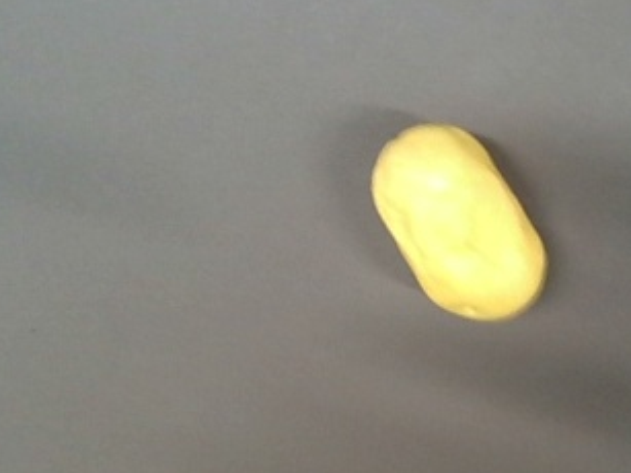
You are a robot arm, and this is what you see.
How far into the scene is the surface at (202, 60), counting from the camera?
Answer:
I'd estimate 359 millimeters.
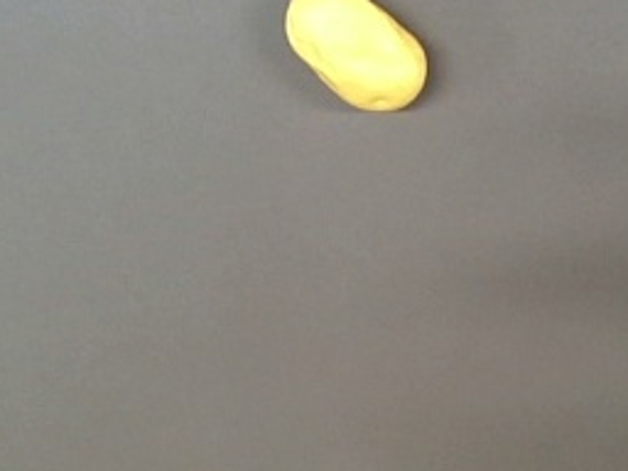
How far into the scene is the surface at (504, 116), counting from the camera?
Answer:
I'd estimate 591 millimeters.
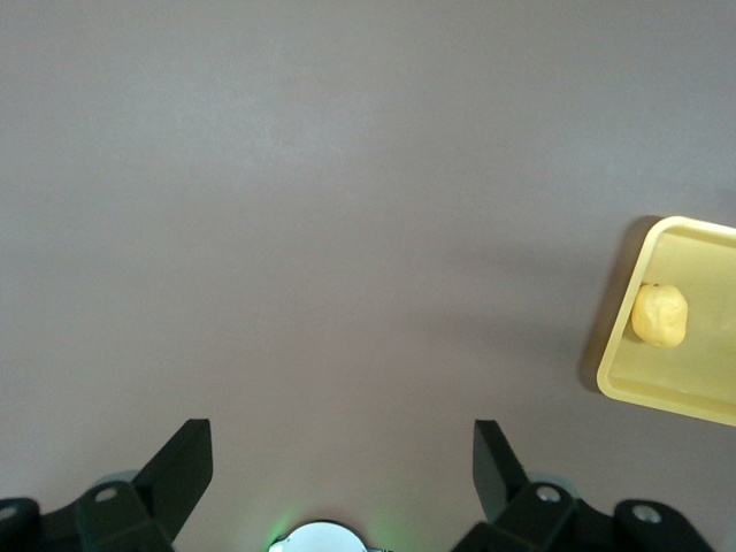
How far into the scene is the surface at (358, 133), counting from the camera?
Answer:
I'd estimate 588 millimeters.
